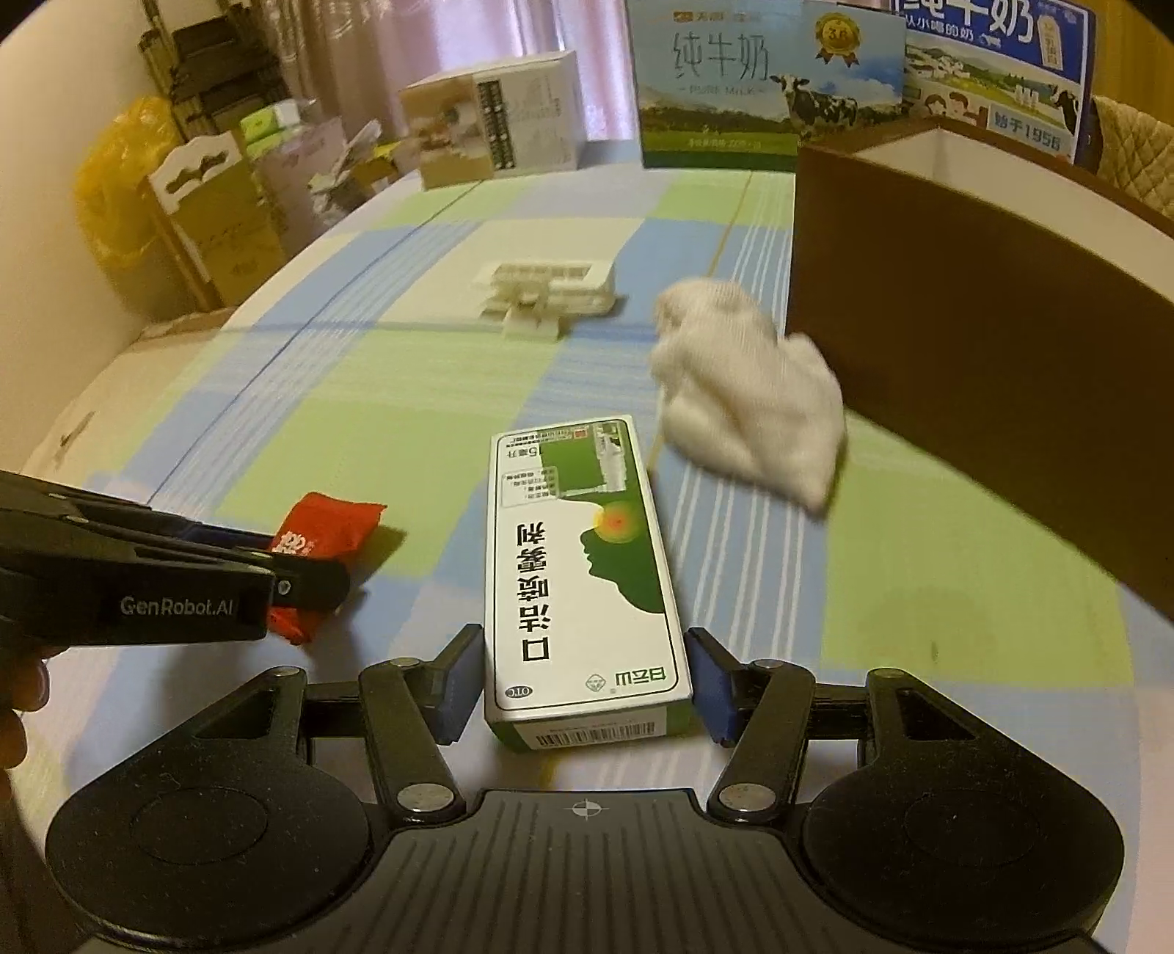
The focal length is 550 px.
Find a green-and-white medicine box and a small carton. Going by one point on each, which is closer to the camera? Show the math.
Green-and-white medicine box: pixel (588, 558), depth: about 14.8 cm
Small carton: pixel (492, 125), depth: about 47.0 cm
Depths: 14.8 < 47.0
Closer to the camera: green-and-white medicine box
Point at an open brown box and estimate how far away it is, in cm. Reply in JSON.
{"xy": [991, 331], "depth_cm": 15.4}
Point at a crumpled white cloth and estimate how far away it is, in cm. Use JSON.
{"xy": [749, 397], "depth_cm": 18.8}
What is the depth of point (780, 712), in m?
0.077
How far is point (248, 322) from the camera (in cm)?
39.1
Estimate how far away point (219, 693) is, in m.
0.174
